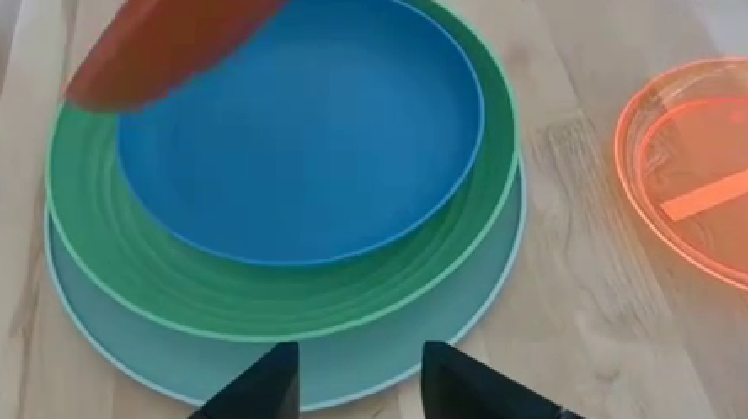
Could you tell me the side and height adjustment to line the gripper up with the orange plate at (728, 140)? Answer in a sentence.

Slide 229 mm to the right and 17 mm up.

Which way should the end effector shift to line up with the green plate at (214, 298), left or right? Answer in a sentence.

That's left.

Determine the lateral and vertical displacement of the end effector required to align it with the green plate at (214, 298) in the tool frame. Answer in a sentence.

The in-plane displacement from the gripper axis to the green plate at (214, 298) amounts to 57 mm to the left and 54 mm down.

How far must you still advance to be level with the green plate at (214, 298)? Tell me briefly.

Approximately 155 mm.

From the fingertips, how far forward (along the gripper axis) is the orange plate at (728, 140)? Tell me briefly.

About 217 mm along the axis.

